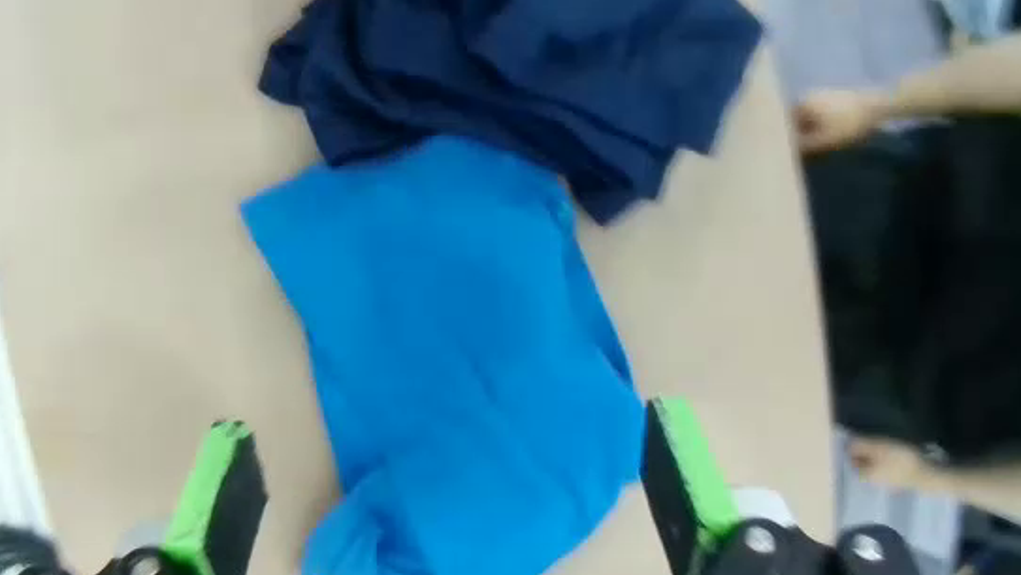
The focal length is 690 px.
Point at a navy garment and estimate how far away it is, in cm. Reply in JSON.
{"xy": [515, 16], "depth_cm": 34.2}
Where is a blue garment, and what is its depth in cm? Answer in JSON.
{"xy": [473, 374], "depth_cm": 39.4}
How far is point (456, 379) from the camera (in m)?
0.40
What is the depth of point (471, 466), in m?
0.39
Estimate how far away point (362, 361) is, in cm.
40.8
